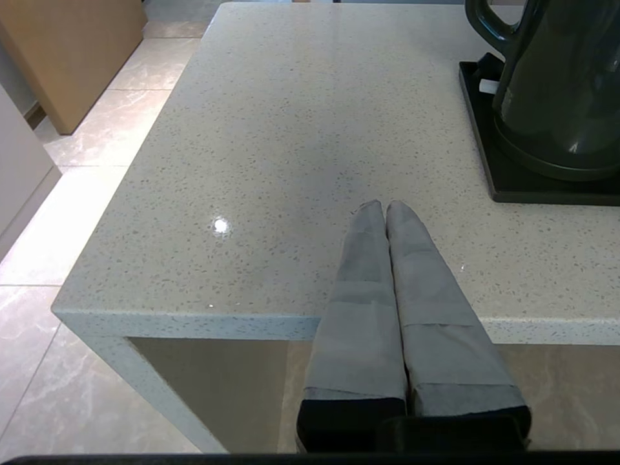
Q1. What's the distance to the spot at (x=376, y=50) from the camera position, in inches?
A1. Approx. 22.9 in

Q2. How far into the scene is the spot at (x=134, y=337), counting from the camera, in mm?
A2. Approx. 376 mm

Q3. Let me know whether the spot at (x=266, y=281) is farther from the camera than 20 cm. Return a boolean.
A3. True

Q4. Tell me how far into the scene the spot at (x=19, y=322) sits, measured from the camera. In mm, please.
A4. Approx. 1392 mm

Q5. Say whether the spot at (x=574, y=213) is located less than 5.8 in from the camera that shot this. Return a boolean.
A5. False

